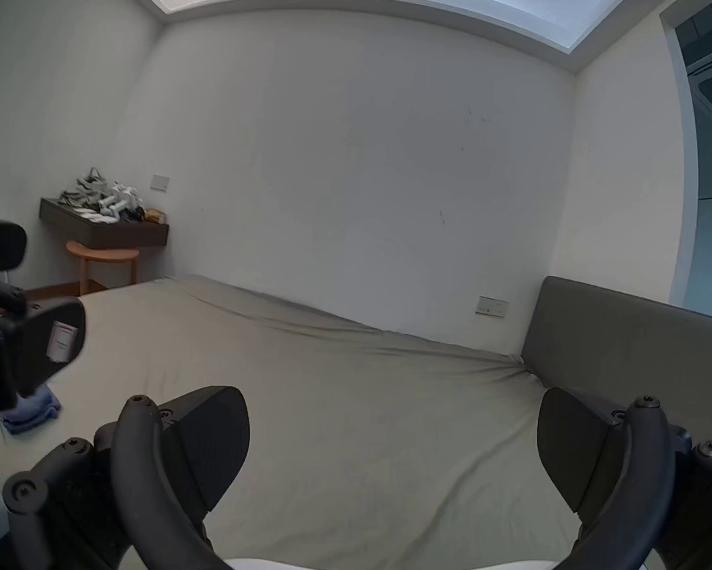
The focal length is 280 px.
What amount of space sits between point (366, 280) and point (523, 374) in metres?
0.93

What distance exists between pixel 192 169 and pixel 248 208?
518mm

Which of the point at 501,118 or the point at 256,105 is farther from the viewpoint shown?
the point at 256,105

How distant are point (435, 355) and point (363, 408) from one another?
602 mm

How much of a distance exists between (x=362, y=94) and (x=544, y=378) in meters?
1.74

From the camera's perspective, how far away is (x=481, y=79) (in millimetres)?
1215

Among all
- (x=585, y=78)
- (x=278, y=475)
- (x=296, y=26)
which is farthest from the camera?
(x=296, y=26)

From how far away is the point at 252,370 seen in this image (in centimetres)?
83.3

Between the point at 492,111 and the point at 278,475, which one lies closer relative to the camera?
the point at 278,475

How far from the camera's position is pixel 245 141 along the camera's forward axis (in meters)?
1.44

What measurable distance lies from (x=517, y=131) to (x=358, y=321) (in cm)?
138.6

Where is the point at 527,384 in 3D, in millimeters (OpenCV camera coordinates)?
(754, 472, 1076)

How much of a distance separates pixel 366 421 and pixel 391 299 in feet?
2.71

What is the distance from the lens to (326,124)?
1.37 meters

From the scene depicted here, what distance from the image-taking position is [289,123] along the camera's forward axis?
139.5 centimetres

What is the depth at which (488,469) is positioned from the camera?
56.3 centimetres

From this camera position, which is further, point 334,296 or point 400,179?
point 334,296

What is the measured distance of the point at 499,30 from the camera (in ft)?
3.40

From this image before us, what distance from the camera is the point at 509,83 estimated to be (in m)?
1.20

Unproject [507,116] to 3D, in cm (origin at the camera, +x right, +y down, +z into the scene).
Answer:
(83.0, -93.8, 123.5)

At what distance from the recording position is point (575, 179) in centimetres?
115.2

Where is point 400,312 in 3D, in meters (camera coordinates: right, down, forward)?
(0.232, 0.148, 1.477)

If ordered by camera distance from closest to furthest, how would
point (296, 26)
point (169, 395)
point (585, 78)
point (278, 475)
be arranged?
point (278, 475), point (169, 395), point (585, 78), point (296, 26)
